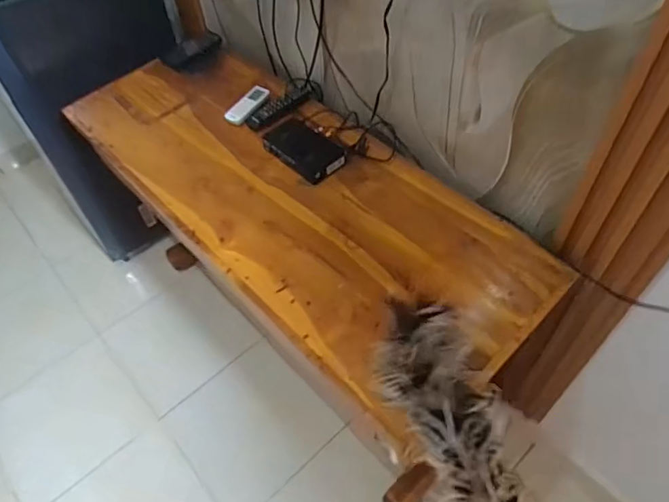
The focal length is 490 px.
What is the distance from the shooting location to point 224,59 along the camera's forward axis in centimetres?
134.3

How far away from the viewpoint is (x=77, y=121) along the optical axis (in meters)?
1.25

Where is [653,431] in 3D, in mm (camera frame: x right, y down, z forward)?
(766, 433, 1175)

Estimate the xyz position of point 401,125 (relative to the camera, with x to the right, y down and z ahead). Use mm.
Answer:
(146, -275, 1068)

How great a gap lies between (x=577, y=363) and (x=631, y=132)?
0.57 m

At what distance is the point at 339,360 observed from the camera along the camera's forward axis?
2.569 ft

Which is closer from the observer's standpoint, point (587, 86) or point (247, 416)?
point (587, 86)

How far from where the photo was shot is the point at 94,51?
4.533ft

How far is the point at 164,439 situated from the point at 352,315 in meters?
1.01

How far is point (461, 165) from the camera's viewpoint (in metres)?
1.01

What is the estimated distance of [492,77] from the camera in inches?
32.70

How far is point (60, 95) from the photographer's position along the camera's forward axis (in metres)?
1.38

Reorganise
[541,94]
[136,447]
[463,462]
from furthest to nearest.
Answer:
[136,447], [541,94], [463,462]

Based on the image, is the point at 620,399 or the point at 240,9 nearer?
the point at 620,399

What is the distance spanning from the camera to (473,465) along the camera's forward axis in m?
0.58

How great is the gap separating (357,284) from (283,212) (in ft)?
0.76

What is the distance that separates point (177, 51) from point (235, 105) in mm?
497

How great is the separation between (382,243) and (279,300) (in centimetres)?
22.2

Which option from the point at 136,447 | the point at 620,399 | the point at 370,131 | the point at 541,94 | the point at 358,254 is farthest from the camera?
the point at 136,447

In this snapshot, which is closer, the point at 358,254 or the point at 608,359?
the point at 358,254

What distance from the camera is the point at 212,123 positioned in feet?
3.87

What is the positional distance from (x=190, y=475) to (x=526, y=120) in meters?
1.39

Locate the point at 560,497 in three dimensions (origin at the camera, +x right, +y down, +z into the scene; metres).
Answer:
(0.612, 0.669, 1.325)
